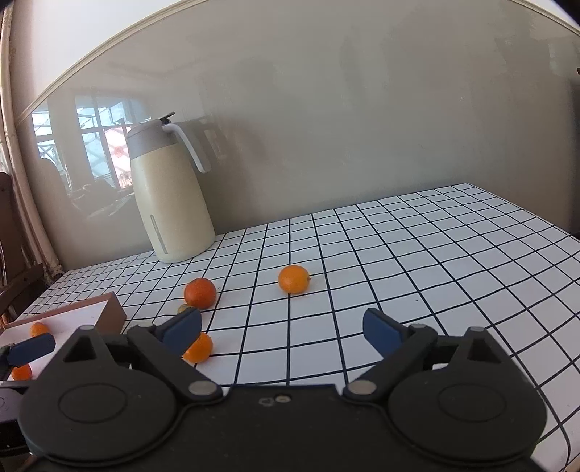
Prompt: ok so the large orange @ <200, 349> and the small orange fruit @ <293, 279>, which one is further away from the camera in this shot
Answer in a sentence.
Response: Of the pair the large orange @ <200, 349> and the small orange fruit @ <293, 279>, the one farther out is the small orange fruit.

Prompt: Confirm or deny: the small orange fruit @ <293, 279> is wider than 7.8 cm. True or false?
Response: false

